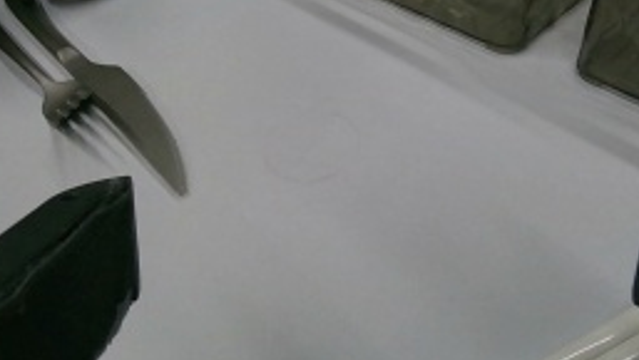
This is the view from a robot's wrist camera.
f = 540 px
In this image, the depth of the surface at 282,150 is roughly 21.8 cm.
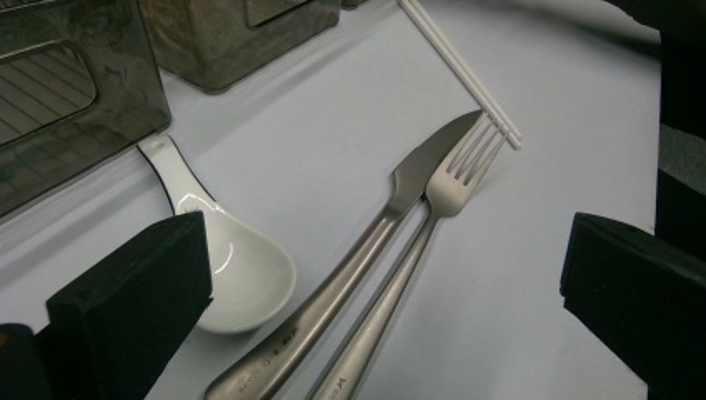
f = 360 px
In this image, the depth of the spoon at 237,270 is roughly 15.8 cm.
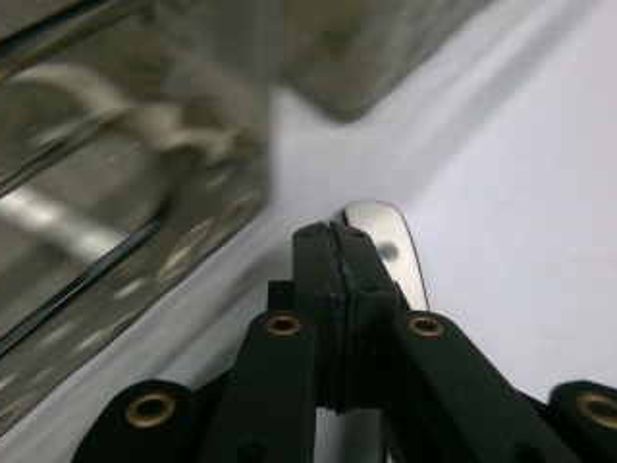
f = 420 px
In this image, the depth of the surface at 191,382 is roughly 10.4 cm.
